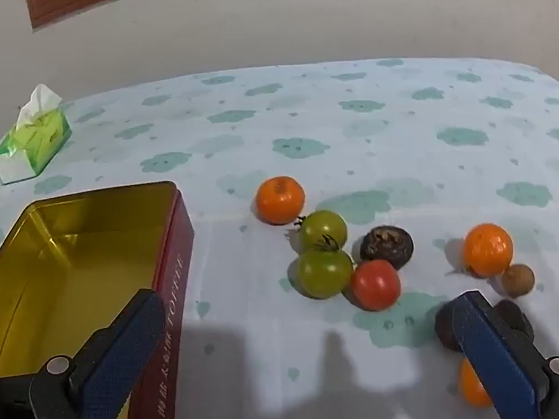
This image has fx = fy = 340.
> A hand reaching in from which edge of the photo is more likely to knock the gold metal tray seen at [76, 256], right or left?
left
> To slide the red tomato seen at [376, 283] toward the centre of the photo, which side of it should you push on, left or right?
right
